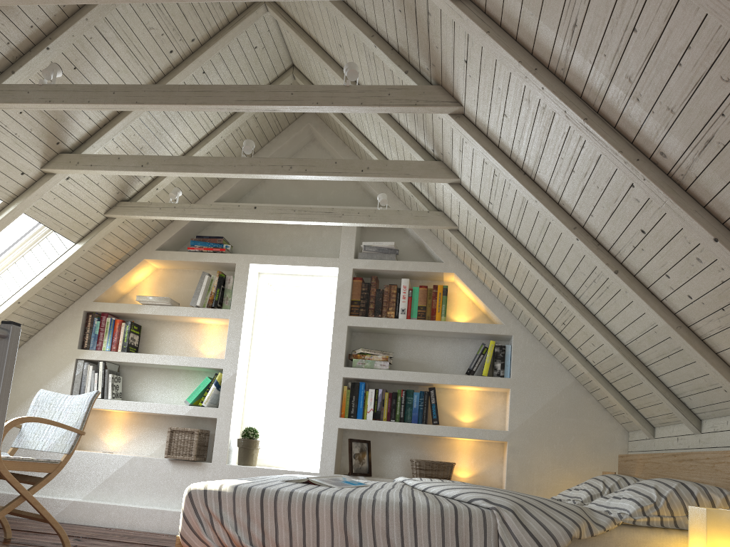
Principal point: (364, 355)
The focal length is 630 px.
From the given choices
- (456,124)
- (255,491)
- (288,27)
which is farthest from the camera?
(288,27)

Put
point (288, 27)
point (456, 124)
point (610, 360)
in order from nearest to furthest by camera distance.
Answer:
point (456, 124) < point (610, 360) < point (288, 27)

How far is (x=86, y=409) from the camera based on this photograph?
10.1 feet

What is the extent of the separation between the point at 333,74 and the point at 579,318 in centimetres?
172

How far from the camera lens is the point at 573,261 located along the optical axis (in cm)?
251

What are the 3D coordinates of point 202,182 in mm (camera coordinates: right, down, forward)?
(-1081, -1144, 4161)

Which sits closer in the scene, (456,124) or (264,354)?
(456,124)

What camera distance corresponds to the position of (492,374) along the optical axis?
13.0ft

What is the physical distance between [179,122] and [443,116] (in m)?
1.83

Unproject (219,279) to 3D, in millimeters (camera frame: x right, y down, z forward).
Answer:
(-962, -500, 4158)

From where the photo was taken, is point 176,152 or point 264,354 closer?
point 176,152

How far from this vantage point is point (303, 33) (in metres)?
3.17

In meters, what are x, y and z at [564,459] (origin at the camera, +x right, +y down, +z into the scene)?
(1.18, 0.62, 3.71)

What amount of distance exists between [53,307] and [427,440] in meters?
2.63

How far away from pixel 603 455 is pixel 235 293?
2512 millimetres

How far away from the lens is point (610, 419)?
3711 millimetres

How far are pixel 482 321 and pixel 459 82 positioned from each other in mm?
2108

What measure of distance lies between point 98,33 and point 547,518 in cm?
275

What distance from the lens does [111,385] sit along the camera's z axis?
13.7 feet

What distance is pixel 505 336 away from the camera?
12.9 feet

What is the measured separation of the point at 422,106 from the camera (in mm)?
2321

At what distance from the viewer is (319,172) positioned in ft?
9.78

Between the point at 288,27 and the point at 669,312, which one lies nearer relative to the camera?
the point at 669,312
